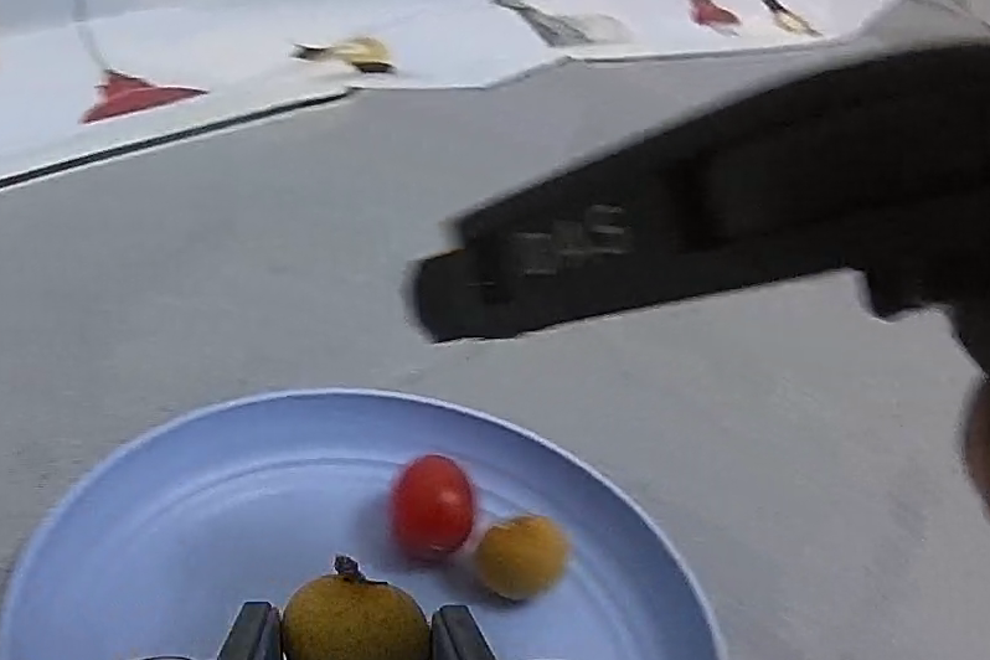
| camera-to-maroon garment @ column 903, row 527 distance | No maroon garment in this image. |
| light blue plate position in the image | column 139, row 542 |
| round yellow-brown fruit position in the image | column 356, row 629 |
